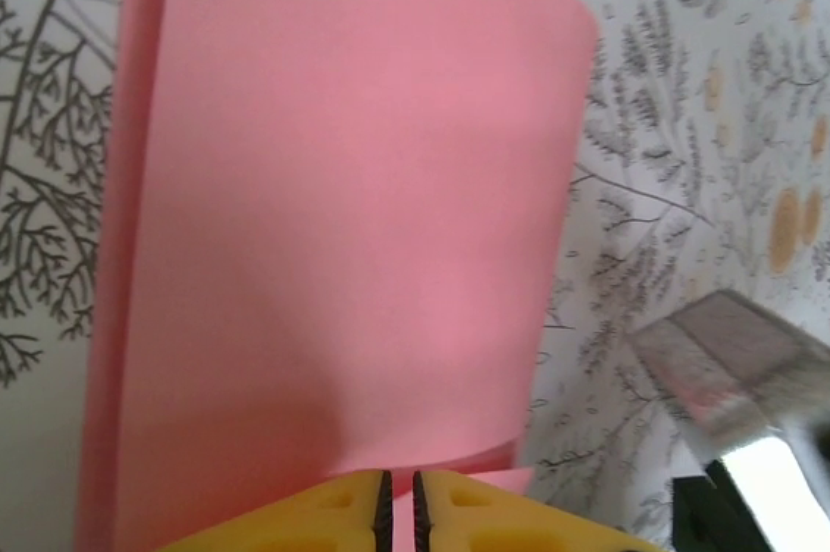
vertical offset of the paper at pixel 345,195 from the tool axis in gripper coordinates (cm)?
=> up: 4.3
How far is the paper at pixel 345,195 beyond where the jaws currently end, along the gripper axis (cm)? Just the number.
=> 2.5
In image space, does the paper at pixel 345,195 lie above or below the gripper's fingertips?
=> above
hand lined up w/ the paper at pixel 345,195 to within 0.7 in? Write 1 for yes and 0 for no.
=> 0
